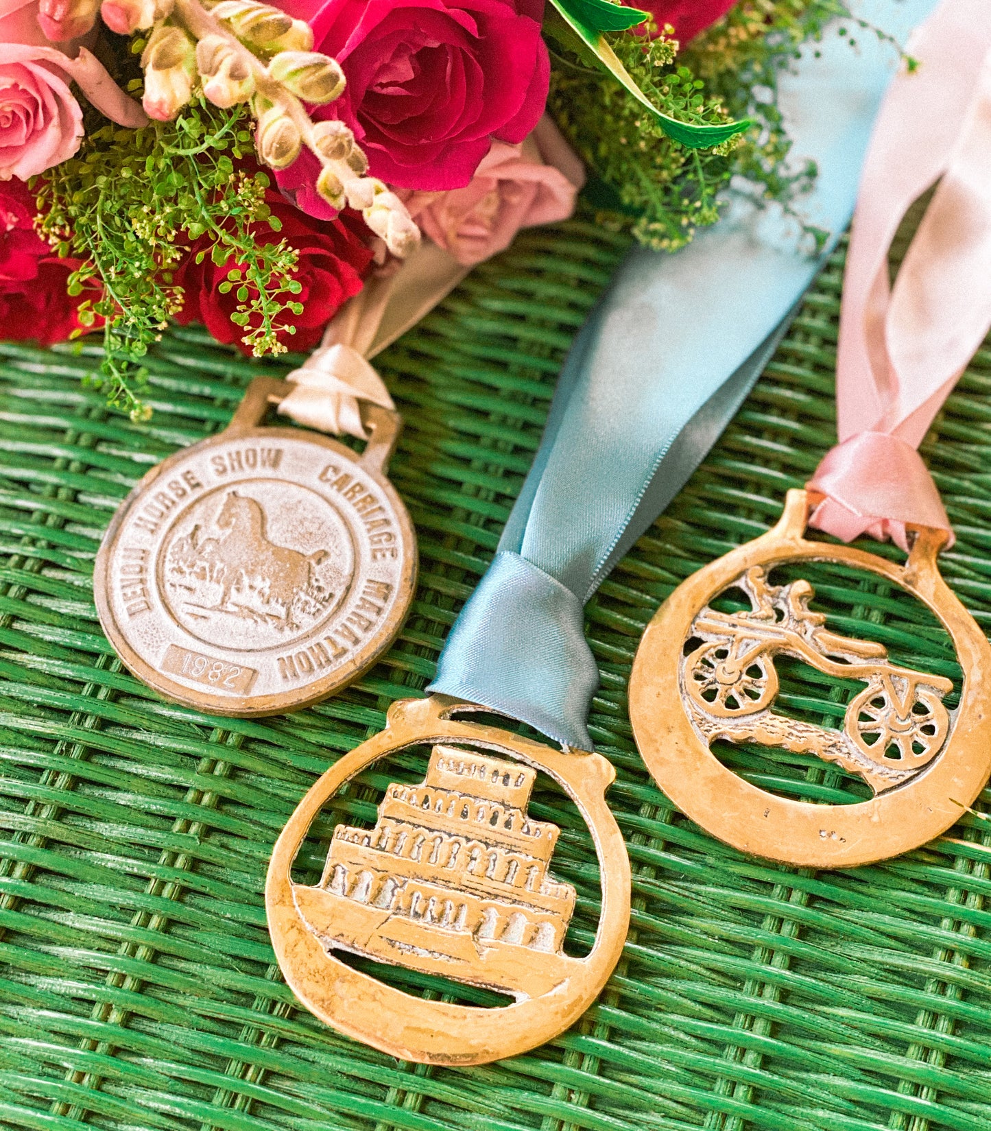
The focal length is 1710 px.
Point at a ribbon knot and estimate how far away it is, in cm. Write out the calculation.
Location: (876, 490)
Edges: (813, 480), (940, 500)
Apparent span = √((940 − 813)² + (500 − 480)²) = 129 px
Physical span ≈ 3.0 cm
Depth = focal length × physical span ÷ apparent span = 1710 × 3.0 ÷ 129 = 39.8 cm
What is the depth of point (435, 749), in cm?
37.9
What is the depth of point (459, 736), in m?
0.381
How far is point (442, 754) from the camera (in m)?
0.379
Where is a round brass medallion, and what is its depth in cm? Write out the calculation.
Location: (448, 892)
Edges: (339, 1028), (564, 754)
Apparent span = √((564 − 339)² + (1028 − 754)²) = 355 px
Physical span ≈ 7.6 cm
Depth = focal length × physical span ÷ apparent span = 1710 × 7.6 ÷ 355 = 36.6 cm
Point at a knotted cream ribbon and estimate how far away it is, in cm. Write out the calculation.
Location: (367, 339)
Edges: (303, 425), (442, 249)
Apparent span = √((442 − 303)² + (425 − 249)²) = 224 px
Physical span ≈ 5.6 cm
Depth = focal length × physical span ÷ apparent span = 1710 × 5.6 ÷ 224 = 42.8 cm
